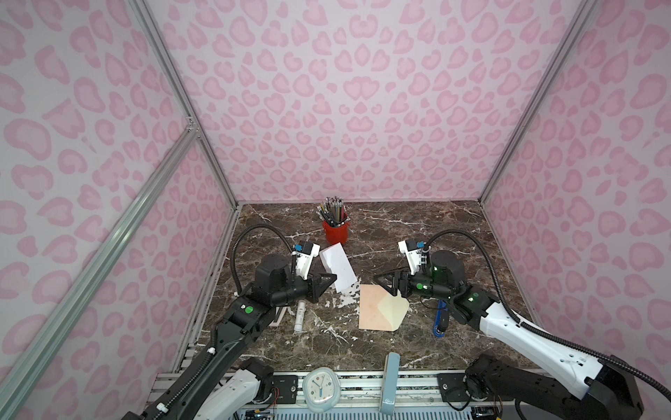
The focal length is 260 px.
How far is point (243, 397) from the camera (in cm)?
59.6
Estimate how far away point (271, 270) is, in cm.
54.2
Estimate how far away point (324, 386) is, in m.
0.731
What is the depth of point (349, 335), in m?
0.846
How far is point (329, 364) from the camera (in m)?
0.795
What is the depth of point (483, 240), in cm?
108.4
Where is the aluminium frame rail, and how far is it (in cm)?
(360, 397), 73.7 cm
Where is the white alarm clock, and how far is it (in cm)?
(322, 386), 72.8 cm
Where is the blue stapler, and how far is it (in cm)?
(436, 321), 86.9 cm
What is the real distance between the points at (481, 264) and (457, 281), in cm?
52.2
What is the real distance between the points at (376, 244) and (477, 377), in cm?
55.9
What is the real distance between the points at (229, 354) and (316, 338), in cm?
40.8
